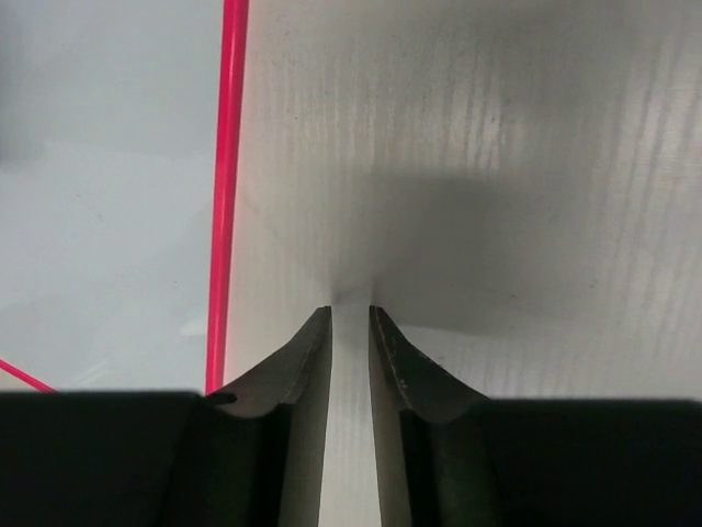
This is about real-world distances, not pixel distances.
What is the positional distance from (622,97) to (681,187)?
0.027 metres

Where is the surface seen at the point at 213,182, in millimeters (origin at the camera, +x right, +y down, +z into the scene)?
(-52, -32, 160)

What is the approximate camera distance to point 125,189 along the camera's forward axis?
7.07 inches

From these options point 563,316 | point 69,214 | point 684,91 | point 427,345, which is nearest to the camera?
point 684,91

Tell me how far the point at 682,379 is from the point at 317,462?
105 millimetres

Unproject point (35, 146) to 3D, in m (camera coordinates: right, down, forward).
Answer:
(-0.145, -0.056, 0.194)

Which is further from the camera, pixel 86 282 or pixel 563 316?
pixel 86 282

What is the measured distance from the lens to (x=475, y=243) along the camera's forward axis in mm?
129

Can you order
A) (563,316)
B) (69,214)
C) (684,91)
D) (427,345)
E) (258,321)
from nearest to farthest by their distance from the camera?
(684,91) < (563,316) < (427,345) < (258,321) < (69,214)

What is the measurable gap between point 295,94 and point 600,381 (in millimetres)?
129

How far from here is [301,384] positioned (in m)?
0.083

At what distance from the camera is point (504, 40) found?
4.33 inches

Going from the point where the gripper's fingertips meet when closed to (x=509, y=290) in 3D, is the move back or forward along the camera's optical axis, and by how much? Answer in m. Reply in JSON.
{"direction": "back", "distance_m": 0.020}

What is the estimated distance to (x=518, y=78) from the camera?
0.366 ft

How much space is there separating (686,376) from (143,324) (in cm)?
21.0

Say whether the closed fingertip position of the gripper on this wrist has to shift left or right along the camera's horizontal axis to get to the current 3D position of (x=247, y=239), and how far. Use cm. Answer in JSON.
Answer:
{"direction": "left", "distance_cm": 3.8}

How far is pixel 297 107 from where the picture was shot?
13.8cm

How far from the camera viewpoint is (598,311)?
0.122m

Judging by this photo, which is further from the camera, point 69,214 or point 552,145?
point 69,214

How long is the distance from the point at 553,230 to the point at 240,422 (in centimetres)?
10.6

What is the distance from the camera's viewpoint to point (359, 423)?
0.169m

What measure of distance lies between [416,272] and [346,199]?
0.033 m

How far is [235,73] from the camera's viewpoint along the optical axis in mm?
143

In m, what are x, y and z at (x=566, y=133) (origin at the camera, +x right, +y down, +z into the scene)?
(0.056, -0.036, 0.111)

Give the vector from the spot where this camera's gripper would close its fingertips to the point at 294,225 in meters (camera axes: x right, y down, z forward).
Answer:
(-0.019, -0.033, 0.003)

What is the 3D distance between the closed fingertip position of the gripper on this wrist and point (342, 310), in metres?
0.007

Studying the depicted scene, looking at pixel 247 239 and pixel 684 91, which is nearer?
pixel 684 91
